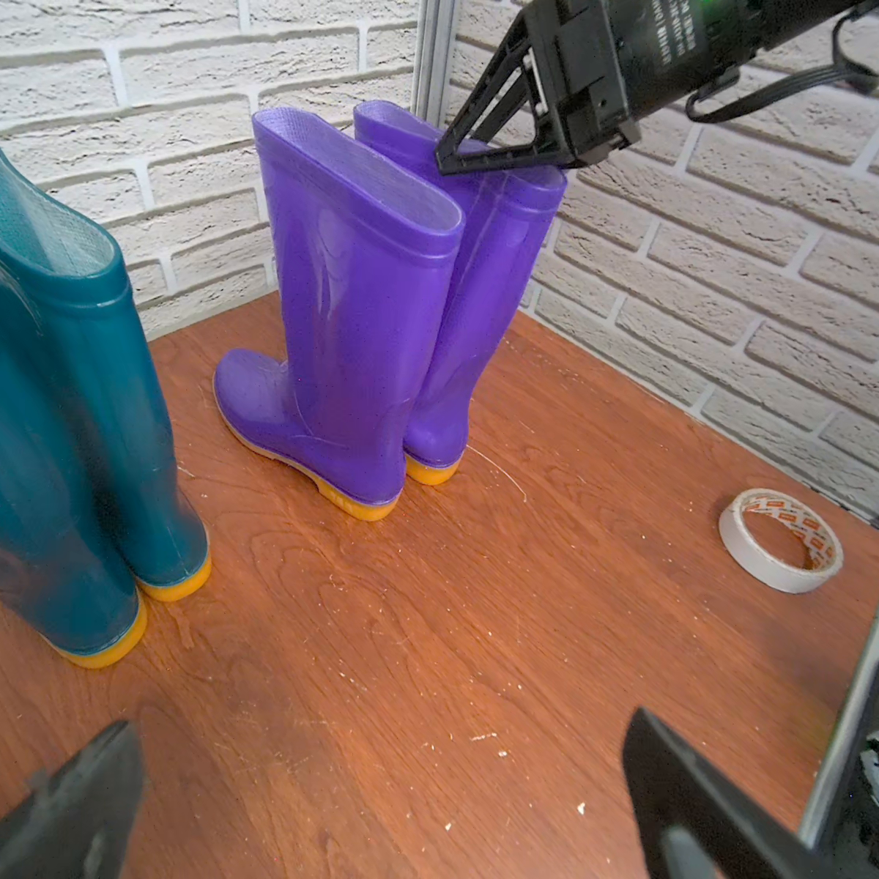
How far apart are the fingertips and the outermost teal boot at (42, 261), in cm? Just the number. 21
